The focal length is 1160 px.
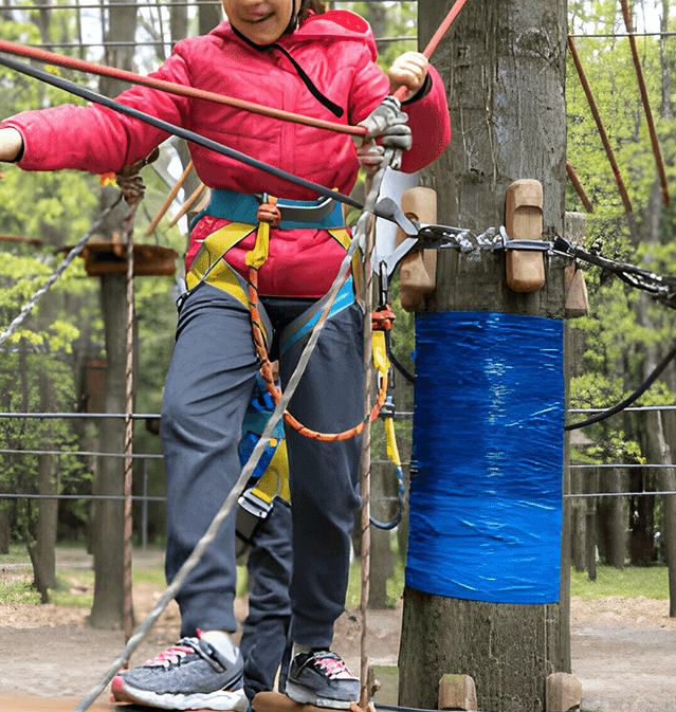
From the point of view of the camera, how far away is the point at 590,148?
27.4ft

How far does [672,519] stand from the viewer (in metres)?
7.60

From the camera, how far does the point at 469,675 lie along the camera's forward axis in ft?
10.2

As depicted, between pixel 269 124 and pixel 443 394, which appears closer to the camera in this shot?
pixel 269 124

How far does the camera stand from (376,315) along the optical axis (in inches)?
116

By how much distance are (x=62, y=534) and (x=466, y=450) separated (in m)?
8.09

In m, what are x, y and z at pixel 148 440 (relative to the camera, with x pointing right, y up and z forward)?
(-3.10, -1.38, 19.17)

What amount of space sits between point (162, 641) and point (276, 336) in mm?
7087

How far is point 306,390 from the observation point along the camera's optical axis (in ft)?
8.70

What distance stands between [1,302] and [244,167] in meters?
6.57

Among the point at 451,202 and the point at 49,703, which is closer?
the point at 49,703

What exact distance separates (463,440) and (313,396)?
65 cm

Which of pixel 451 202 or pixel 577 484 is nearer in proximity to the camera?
pixel 451 202

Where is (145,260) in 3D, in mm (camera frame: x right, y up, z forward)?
(-1308, 650, 7928)

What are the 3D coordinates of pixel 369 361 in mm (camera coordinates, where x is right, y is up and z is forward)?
(65, -11, 2368)

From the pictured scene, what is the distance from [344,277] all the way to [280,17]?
73 centimetres

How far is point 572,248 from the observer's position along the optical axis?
10.5 ft

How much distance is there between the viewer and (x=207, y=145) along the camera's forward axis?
2.18 meters

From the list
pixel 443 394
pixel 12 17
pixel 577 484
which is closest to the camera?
pixel 443 394

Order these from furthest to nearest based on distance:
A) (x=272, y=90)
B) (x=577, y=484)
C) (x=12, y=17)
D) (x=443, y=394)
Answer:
(x=12, y=17) → (x=577, y=484) → (x=443, y=394) → (x=272, y=90)

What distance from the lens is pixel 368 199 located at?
2.28 m

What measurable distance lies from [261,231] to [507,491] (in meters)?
1.04

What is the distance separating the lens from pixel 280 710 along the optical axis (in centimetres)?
271
